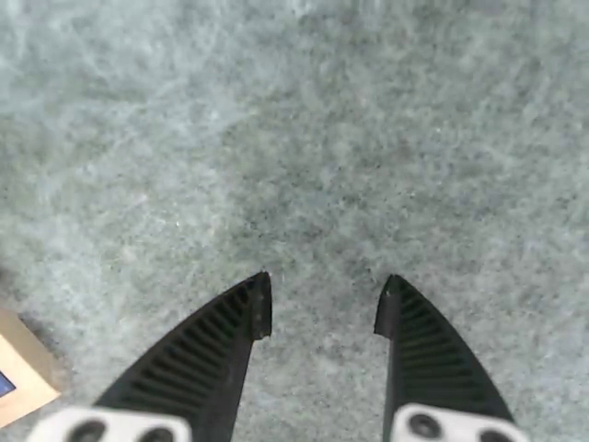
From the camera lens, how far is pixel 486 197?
0.12 meters

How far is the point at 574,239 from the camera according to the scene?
121mm

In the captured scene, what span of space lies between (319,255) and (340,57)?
57 millimetres

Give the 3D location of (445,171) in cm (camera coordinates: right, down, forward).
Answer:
(4.3, -1.2, 11.7)

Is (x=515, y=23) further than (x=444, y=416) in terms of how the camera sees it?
Yes

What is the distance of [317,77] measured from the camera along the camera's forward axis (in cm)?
11.0

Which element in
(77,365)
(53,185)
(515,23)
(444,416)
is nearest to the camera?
(444,416)

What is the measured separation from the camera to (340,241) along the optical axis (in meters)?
0.13

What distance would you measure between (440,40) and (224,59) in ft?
0.18

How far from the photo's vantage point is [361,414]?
0.15 metres

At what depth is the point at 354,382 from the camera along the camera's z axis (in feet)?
0.47

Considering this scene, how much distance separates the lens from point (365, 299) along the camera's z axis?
0.13 metres

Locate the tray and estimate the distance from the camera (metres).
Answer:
(17,387), 0.143 metres

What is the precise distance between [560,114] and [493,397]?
75mm

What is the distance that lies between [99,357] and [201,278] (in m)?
0.05

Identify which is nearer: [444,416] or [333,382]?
[444,416]

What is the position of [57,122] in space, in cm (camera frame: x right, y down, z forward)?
(-6.5, -2.6, 11.8)

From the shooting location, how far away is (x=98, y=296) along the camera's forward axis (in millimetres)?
138
